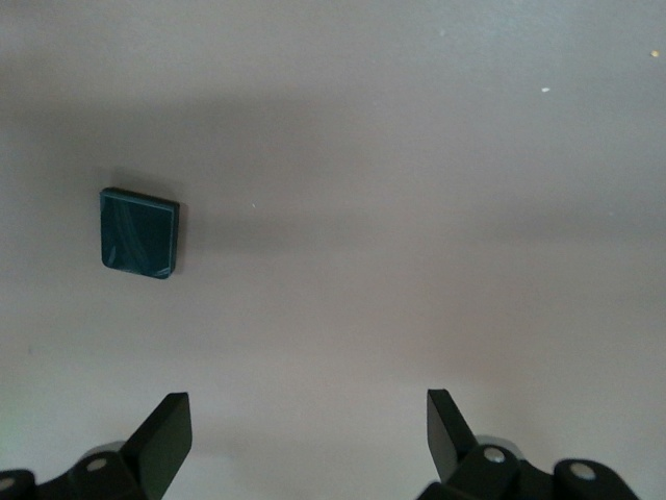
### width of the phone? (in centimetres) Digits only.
7.7

